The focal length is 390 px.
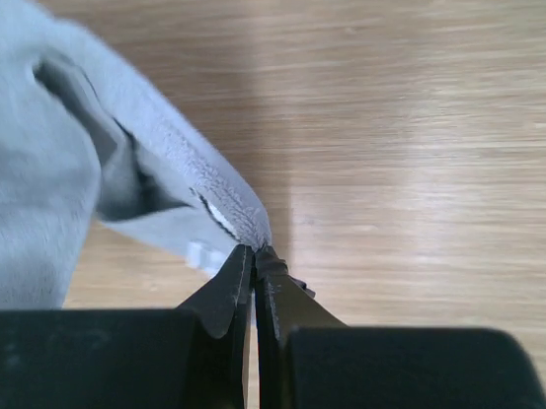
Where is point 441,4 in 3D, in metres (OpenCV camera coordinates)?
(0.100, -0.119, 0.231)

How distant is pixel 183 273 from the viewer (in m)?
0.299

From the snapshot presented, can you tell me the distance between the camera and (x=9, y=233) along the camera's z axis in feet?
0.740

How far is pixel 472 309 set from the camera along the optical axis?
0.276 metres

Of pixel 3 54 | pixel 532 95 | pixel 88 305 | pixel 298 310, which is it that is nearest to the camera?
pixel 298 310

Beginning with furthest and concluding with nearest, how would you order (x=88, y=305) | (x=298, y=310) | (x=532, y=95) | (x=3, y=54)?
(x=88, y=305) > (x=532, y=95) > (x=3, y=54) > (x=298, y=310)

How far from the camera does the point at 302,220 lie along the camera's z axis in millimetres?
276

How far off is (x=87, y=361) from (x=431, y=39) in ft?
0.849

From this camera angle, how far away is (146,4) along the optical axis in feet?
0.827

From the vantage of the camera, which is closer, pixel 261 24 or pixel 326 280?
pixel 261 24

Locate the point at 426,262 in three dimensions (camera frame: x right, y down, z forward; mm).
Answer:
(107, 41, 272)

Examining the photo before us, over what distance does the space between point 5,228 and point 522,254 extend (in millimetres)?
331

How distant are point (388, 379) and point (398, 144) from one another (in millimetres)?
240

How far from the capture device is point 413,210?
264mm

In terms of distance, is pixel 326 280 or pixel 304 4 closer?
pixel 304 4

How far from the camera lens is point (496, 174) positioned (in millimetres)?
251

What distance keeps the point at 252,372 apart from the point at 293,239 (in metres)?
0.168

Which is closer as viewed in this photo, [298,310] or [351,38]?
[298,310]

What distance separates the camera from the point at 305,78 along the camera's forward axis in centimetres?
25.1

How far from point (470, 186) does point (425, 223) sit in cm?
3.7

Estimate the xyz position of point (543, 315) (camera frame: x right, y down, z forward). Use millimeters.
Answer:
(187, 77, 270)

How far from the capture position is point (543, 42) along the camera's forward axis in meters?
0.229

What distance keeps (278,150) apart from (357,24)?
9.2 centimetres
